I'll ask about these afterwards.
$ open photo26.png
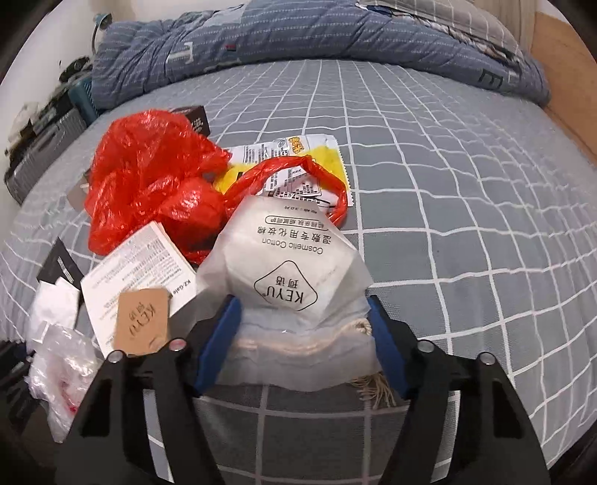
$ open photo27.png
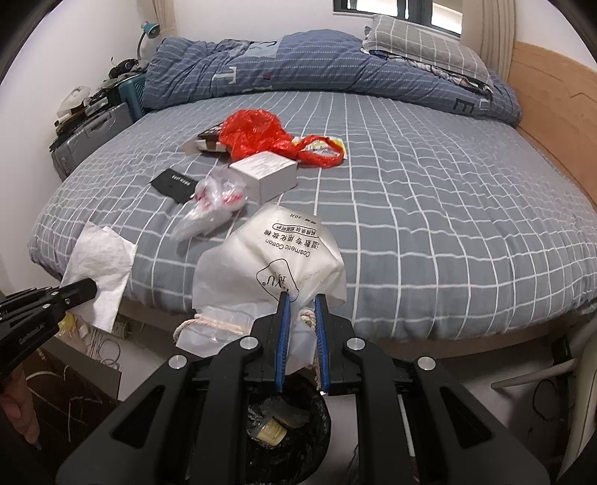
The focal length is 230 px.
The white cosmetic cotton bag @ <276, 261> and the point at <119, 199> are 410 millimeters apart.
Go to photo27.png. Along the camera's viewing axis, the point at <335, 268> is 123 millimeters out.
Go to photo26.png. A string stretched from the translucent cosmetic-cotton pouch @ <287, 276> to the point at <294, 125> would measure 214 millimeters.
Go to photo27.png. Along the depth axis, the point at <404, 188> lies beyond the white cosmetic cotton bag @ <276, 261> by 199 millimeters.
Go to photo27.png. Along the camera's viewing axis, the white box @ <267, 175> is 280 millimeters out.
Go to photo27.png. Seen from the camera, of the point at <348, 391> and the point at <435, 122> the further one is the point at <435, 122>.
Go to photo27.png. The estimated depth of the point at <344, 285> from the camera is 127 millimeters.
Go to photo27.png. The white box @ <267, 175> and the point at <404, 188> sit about 204 millimeters from each other.
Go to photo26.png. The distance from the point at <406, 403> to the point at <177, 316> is 115 millimeters.
